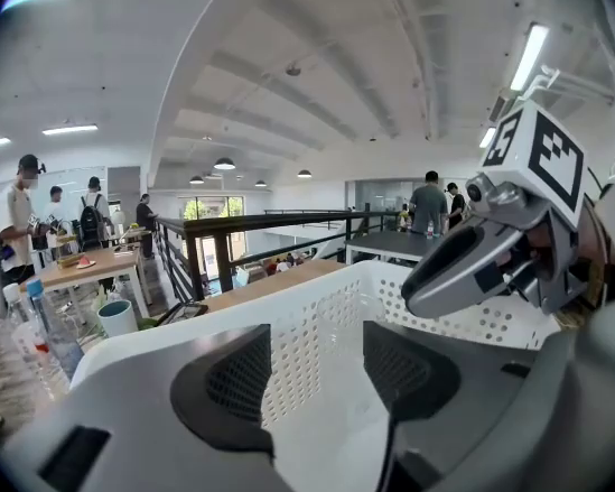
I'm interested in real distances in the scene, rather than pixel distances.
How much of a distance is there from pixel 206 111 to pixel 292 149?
11.569ft

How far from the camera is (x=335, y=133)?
493.3 centimetres

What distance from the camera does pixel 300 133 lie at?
4954 millimetres

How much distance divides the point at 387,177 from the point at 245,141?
15.390ft

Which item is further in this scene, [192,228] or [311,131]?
[311,131]

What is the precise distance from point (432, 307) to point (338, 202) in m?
6.29

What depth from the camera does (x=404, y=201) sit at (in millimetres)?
5048

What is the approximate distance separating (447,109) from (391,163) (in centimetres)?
237.4

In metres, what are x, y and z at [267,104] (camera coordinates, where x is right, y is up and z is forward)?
(-0.992, 3.337, 3.262)

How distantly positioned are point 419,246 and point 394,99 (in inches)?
140.67

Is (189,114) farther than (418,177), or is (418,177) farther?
(418,177)

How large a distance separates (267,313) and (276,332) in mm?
30

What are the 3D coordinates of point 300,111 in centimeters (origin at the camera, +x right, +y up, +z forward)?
(-20.6, 344.1, 364.1)

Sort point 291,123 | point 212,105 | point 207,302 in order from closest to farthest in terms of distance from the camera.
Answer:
point 207,302 → point 212,105 → point 291,123

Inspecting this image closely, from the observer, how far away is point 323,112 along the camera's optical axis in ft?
12.17

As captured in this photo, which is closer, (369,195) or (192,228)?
(192,228)

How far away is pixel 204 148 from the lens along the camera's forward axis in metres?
4.47

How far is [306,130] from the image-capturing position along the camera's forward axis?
473.4 cm

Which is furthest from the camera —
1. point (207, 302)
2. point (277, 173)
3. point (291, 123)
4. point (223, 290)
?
point (277, 173)

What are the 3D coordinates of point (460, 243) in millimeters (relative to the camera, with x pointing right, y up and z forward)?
(146, 2, 126)

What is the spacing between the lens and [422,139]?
4.03 metres

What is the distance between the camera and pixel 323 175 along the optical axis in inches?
241.13

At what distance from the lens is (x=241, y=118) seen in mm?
3476
